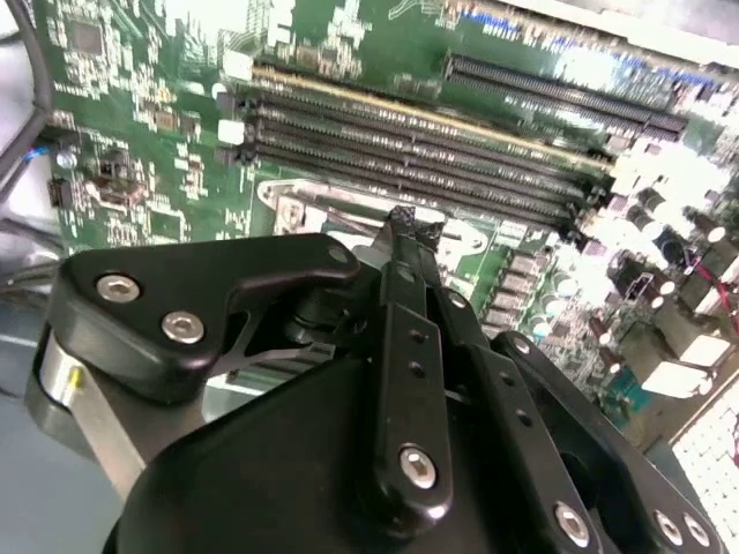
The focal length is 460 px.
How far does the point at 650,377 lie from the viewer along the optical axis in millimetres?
204

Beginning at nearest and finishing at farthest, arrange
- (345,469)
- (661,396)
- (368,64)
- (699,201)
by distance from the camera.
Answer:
(345,469)
(368,64)
(699,201)
(661,396)

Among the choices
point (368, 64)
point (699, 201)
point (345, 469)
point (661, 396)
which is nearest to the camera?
point (345, 469)

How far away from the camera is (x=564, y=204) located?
0.615 ft

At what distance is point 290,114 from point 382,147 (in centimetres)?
3.8

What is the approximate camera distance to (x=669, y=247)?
192 mm

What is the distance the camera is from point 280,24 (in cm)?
16.2

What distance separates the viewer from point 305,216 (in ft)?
0.65

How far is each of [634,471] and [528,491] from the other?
3.5 centimetres

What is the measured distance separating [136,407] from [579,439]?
0.09 metres

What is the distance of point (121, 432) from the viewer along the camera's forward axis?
65mm

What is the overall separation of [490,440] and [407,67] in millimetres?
136

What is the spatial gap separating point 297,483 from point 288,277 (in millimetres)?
46

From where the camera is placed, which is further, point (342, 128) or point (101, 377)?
point (342, 128)

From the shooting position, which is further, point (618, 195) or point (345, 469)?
point (618, 195)

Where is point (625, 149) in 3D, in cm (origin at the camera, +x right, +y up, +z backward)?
(10.0, 4.9, -17.7)

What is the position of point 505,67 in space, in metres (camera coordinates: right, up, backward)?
(0.048, 0.072, -0.159)

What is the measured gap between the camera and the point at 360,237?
7.86 inches

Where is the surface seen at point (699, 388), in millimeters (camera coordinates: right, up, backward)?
(149, -51, -204)

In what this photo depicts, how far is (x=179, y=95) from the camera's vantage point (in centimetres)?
17.8

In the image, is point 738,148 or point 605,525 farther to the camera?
point 738,148

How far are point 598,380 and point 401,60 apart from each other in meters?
0.19

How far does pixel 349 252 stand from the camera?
11.7 cm
